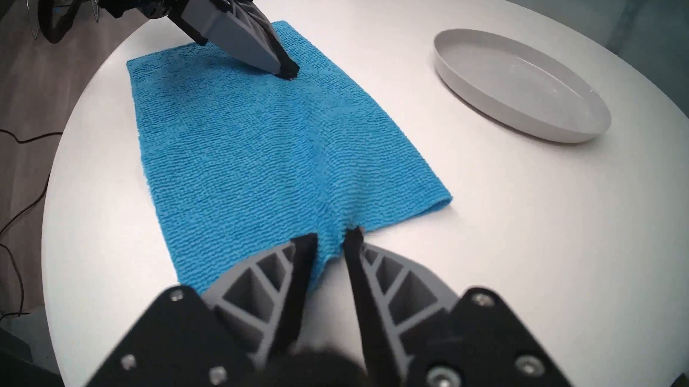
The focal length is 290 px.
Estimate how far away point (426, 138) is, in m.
0.20
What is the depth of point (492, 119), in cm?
22.5
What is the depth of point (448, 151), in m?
0.19
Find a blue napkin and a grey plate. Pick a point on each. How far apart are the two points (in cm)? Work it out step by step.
Blue napkin: pixel (255, 161), depth: about 15.7 cm
Grey plate: pixel (525, 89), depth: about 27.2 cm
Difference in the image plane: about 24.8 cm
Depth difference = 27.2 - 15.7 = 11.5 cm
Straight-line distance = sqrt(difference in the image plane^2 + depth difference^2) = sqrt(24.8^2 + 11.5^2) = 27.3 cm
